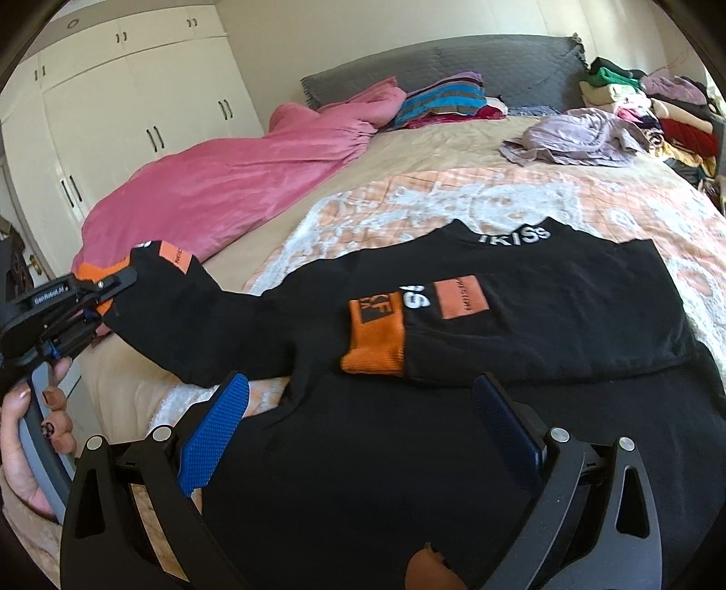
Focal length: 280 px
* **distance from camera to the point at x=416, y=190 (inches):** 19.6
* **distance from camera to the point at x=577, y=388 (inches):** 5.6
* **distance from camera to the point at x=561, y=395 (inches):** 5.6
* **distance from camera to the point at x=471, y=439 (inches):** 5.6
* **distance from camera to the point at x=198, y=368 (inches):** 9.7
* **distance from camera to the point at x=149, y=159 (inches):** 55.9
